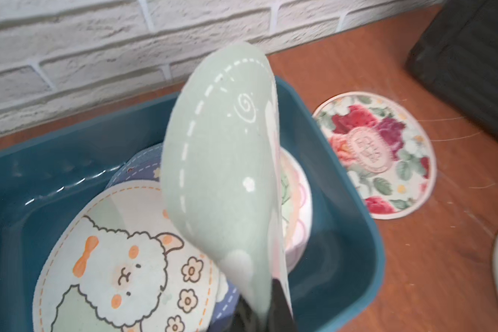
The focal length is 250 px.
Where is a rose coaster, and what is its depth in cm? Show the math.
Position in the image: (379, 141)
Edge pixels: (350, 92), (418, 207)
Size in the image = √((418 − 350)² + (207 − 92)²) = 134 px
Physical size ≈ 18.0 cm
Depth = focal length × physical size ÷ size in the image = 250 × 18.0 ÷ 134 = 33.6 cm
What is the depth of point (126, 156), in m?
0.314
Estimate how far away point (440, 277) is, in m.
0.292
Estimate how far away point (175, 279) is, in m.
0.237
